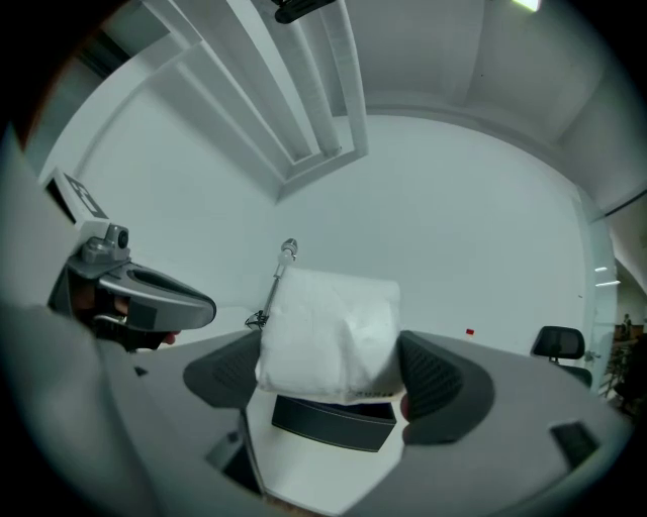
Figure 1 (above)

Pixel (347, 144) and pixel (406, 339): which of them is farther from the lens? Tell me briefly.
My answer is pixel (347, 144).

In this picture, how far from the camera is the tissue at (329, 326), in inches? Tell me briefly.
Depth: 3.2 inches.

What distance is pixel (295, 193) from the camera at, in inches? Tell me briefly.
Roughly 37.7 inches from the viewpoint.

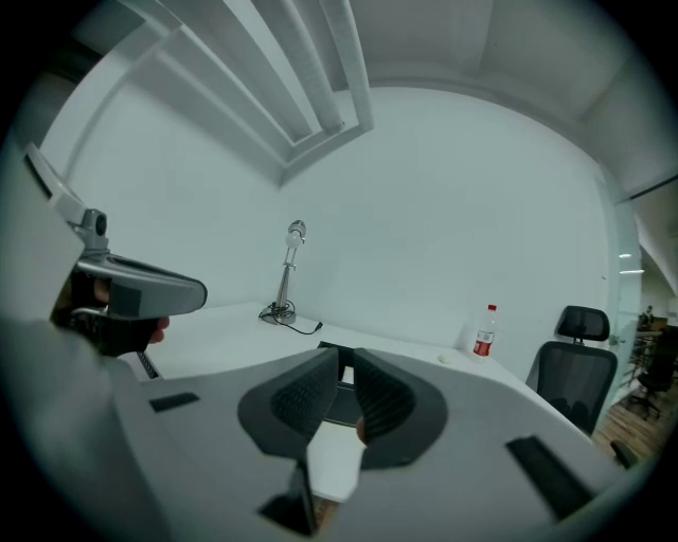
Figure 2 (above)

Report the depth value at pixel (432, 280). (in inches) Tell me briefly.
About 24.5 inches from the camera.

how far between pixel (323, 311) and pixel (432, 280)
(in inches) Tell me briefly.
It's about 20.2 inches.

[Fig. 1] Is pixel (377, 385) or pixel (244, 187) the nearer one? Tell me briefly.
Pixel (377, 385), by the look of it.

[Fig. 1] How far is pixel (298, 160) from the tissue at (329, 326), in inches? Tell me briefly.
~49.5 inches

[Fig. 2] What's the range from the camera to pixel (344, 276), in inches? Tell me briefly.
That's 28.9 inches.

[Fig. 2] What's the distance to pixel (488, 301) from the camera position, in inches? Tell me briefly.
I'd say 21.5 inches.

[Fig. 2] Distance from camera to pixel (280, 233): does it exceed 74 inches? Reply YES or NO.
NO

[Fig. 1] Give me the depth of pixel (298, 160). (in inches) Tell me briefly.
41.2 inches.

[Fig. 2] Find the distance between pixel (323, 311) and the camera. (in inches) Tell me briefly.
The camera is 29.4 inches from pixel (323, 311).

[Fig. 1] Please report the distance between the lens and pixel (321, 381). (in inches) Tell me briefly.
Close to 2.7 inches.

